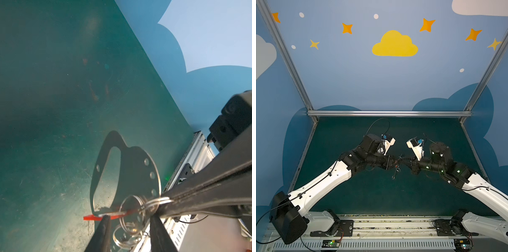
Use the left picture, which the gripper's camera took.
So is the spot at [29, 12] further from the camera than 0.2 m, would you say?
yep

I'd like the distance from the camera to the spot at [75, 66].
From the lens, the spot at [75, 66] is about 0.388 m away.

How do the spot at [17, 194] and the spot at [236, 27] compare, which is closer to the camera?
Of the spot at [17, 194] and the spot at [236, 27], nearest the camera position is the spot at [17, 194].

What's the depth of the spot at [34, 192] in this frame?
The depth of the spot at [34, 192] is 0.249 m.

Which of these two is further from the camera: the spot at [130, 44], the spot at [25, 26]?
As for the spot at [130, 44] and the spot at [25, 26], the farther away is the spot at [130, 44].

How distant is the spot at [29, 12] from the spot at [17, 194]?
A straight line from the spot at [17, 194] to the spot at [29, 12] would be 0.384 m long.

